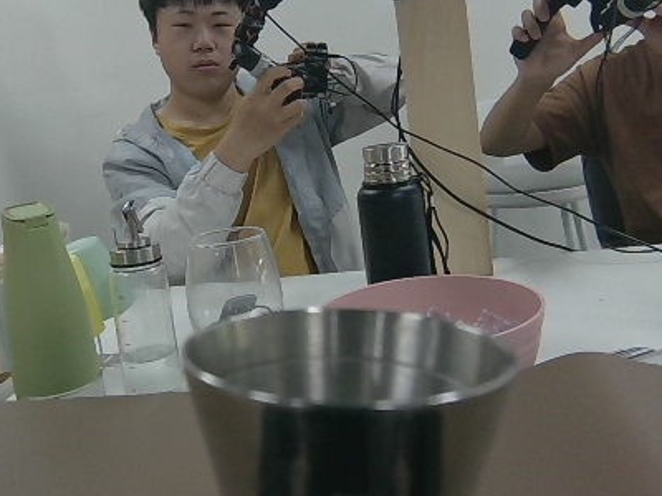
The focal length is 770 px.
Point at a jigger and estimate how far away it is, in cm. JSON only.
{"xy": [325, 478], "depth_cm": 18.9}
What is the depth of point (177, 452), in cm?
44.9
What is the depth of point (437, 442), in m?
0.194
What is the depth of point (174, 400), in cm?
52.4
